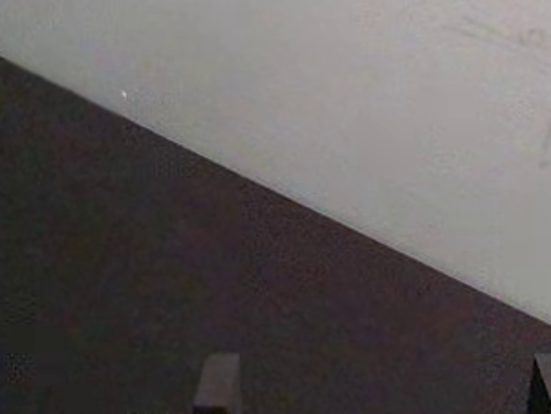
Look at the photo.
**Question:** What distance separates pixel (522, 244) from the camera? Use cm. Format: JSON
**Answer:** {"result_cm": 42.8}

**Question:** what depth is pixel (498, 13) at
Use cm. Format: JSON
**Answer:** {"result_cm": 37.3}

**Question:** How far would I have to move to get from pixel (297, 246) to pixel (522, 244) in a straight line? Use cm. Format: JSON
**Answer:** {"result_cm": 13.7}

